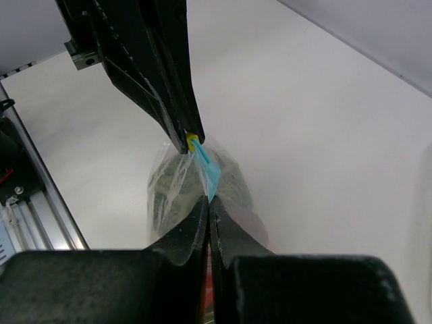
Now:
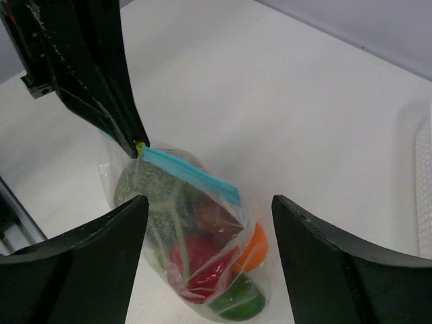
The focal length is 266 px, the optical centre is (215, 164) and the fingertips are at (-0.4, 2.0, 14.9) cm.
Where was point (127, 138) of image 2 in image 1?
[177, 128]
